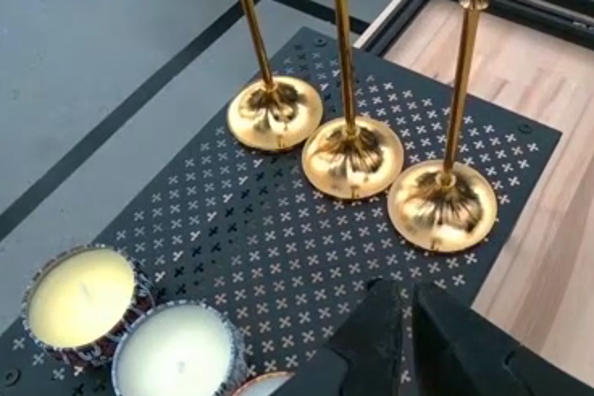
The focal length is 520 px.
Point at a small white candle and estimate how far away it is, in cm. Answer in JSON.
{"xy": [179, 366], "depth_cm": 24.7}
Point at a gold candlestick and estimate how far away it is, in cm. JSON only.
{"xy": [441, 194], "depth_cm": 31.6}
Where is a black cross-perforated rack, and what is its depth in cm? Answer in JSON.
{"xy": [244, 243], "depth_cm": 32.1}
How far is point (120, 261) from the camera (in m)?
0.28
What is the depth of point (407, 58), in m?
0.59
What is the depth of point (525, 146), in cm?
35.2
